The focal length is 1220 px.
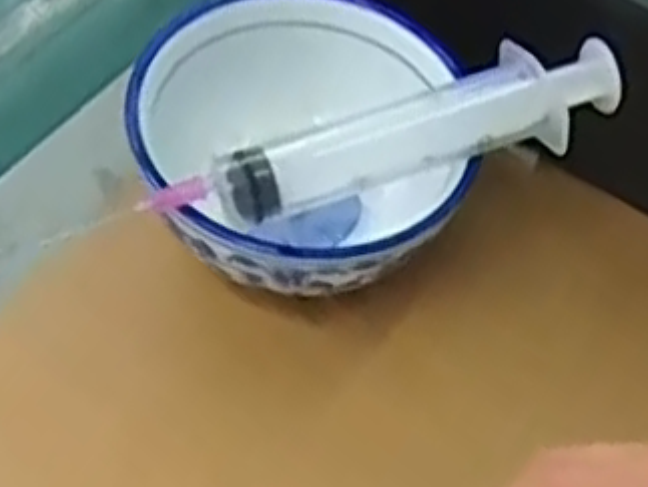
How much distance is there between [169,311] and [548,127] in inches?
4.80

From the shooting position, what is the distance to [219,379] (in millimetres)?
363

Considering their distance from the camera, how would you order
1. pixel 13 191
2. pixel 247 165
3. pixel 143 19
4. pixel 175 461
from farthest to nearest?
pixel 143 19 > pixel 13 191 > pixel 175 461 > pixel 247 165

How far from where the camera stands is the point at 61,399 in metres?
0.344

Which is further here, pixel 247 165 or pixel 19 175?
pixel 19 175

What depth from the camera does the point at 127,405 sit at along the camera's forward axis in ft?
1.154

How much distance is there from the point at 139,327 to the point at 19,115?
0.096 metres

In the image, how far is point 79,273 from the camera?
1.154ft

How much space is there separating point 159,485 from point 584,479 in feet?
0.412

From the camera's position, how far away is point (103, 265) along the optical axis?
355mm

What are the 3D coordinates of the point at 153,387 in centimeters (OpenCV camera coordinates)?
(-5.0, 4.2, 35.5)

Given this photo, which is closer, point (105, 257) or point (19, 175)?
point (105, 257)

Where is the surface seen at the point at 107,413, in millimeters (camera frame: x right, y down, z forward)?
(-62, 49, 349)

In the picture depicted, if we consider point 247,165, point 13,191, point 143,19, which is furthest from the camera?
point 143,19

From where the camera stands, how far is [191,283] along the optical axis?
1.189ft

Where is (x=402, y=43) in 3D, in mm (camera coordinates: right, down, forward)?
(24, -61, 375)

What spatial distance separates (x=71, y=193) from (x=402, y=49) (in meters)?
0.115

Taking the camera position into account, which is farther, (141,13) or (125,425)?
(141,13)

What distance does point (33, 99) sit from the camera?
0.410 metres

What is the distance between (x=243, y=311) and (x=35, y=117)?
0.102m

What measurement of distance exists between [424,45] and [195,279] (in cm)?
9.9

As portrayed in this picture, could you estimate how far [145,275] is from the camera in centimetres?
35.8

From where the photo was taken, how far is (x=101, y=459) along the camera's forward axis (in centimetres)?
34.5
